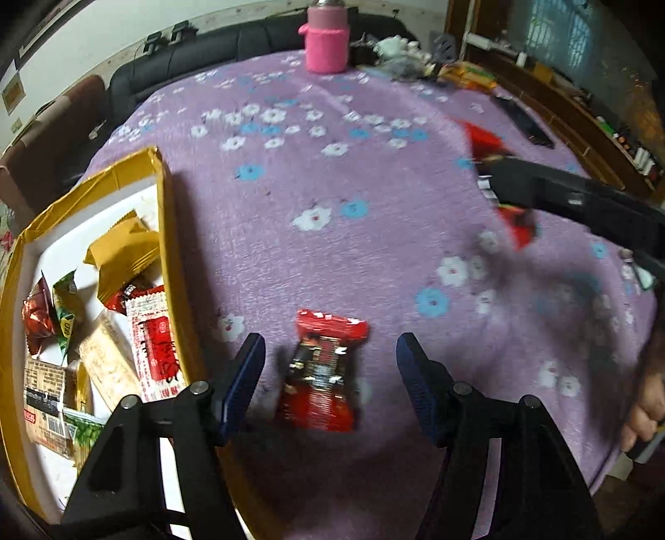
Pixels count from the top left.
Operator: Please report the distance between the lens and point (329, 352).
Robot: 13cm.
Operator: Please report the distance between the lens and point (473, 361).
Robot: 13cm.
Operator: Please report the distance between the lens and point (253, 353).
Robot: 10cm.
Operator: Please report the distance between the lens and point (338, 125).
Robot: 25cm.
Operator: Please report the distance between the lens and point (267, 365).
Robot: 13cm.
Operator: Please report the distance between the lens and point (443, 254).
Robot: 17cm.
